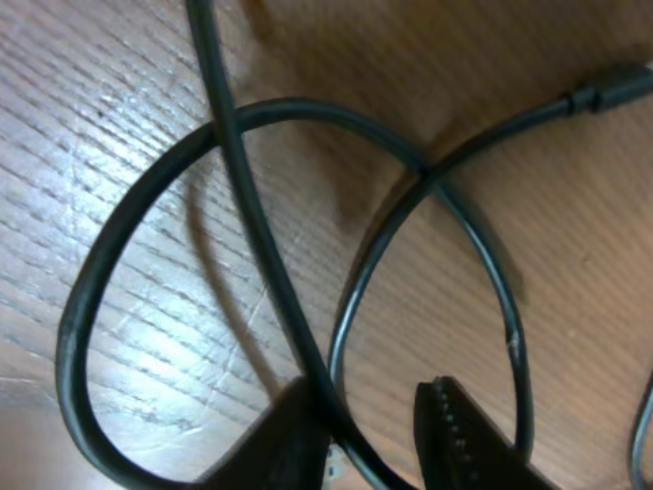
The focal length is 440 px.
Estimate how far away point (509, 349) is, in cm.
15.4
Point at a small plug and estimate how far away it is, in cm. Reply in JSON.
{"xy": [623, 83], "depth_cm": 11.5}
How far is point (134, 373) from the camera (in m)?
0.130
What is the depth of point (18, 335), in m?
0.118
